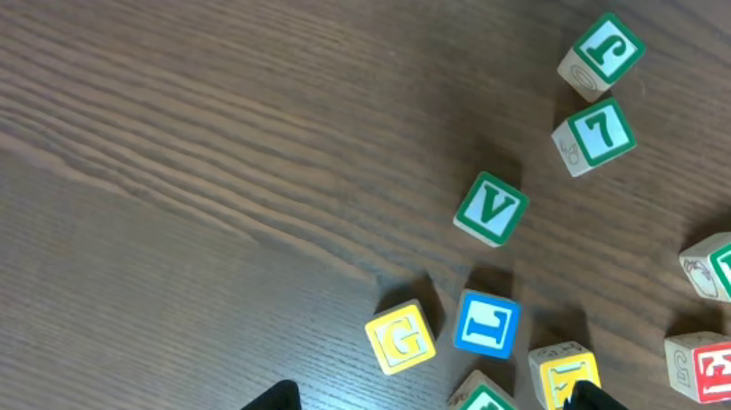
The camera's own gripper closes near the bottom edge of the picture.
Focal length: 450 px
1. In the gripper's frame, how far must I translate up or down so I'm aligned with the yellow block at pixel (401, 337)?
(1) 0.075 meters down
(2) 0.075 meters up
1
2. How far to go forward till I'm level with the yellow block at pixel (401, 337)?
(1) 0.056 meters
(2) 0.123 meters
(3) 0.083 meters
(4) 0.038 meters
2
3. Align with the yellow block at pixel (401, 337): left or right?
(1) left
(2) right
1
